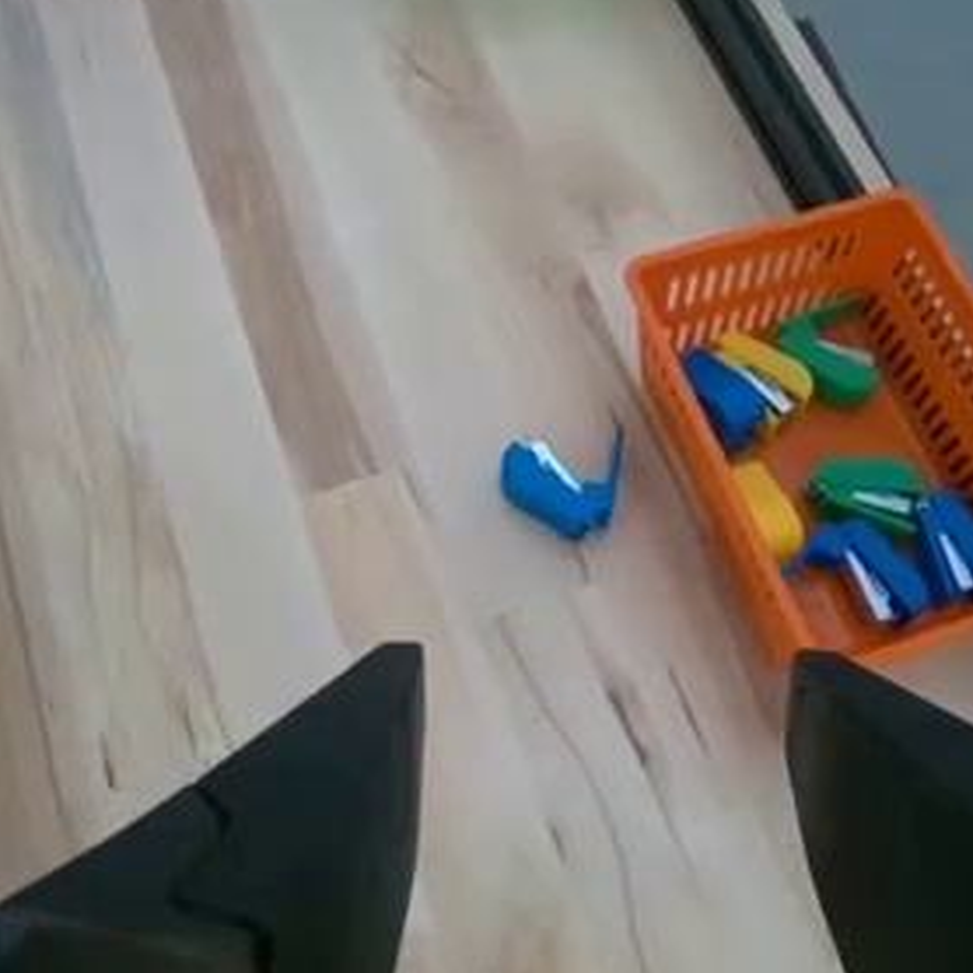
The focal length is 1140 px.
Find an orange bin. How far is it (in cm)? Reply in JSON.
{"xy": [957, 418], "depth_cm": 40.1}
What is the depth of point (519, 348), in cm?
43.0
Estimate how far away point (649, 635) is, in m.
0.387
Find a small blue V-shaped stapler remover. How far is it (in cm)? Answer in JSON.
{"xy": [565, 498], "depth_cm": 38.7}
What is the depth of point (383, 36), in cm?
49.0
